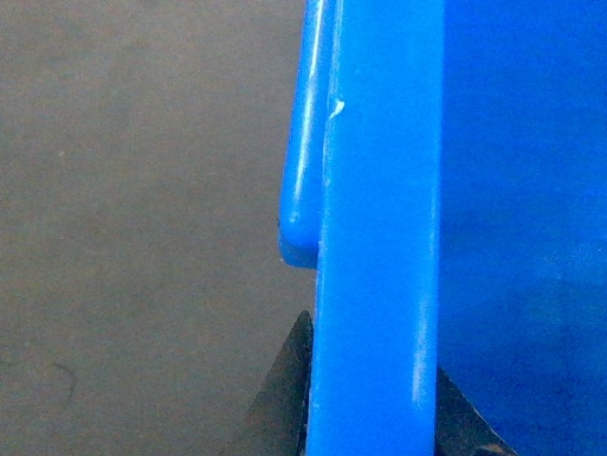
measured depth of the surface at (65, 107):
55.9cm.
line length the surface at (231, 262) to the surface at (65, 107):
30.3cm.
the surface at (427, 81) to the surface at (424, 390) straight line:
4.3cm.
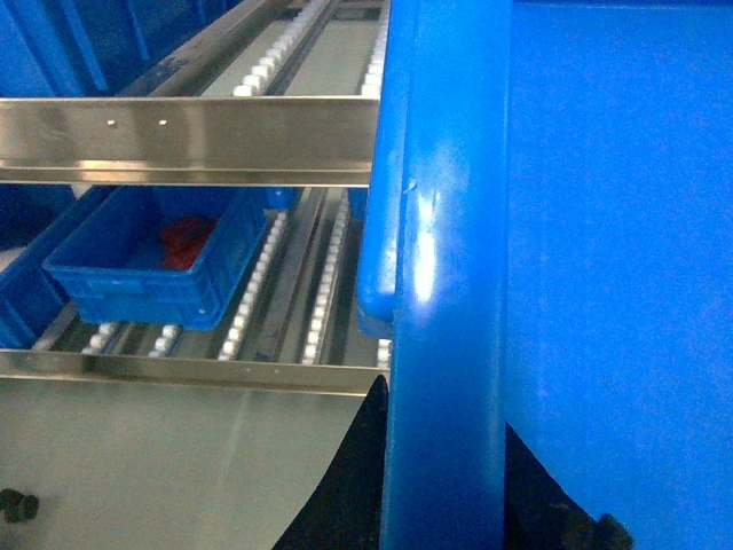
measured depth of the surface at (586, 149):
24.0cm.
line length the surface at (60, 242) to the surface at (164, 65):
67.2cm.
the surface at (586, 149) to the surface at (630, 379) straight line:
11.8cm.
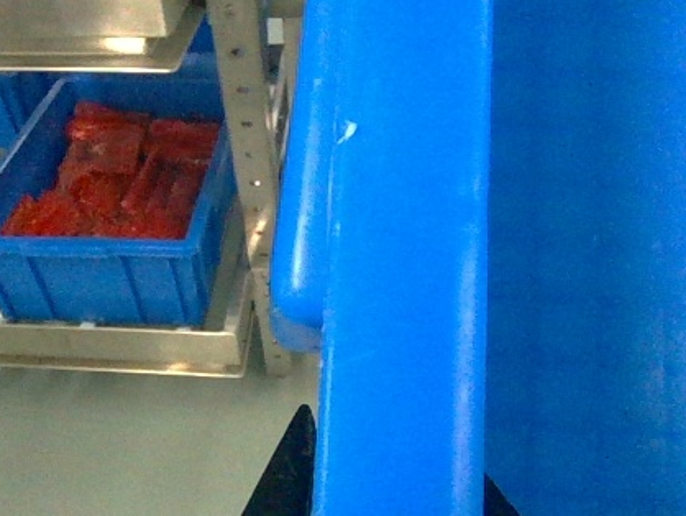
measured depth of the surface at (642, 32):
25.4cm.
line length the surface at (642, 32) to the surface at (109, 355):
87.3cm.
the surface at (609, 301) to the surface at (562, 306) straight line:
1.6cm.
